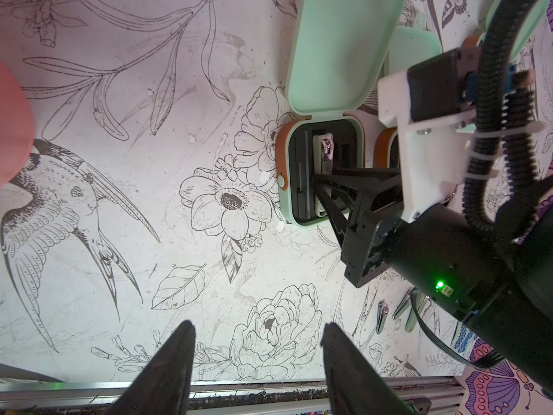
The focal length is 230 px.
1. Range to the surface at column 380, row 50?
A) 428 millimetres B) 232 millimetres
B)
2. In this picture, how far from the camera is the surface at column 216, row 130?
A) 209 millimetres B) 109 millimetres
A)
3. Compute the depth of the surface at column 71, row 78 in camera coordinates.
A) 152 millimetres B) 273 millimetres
A)
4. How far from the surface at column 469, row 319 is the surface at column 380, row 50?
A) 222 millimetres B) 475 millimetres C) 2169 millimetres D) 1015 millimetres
A)
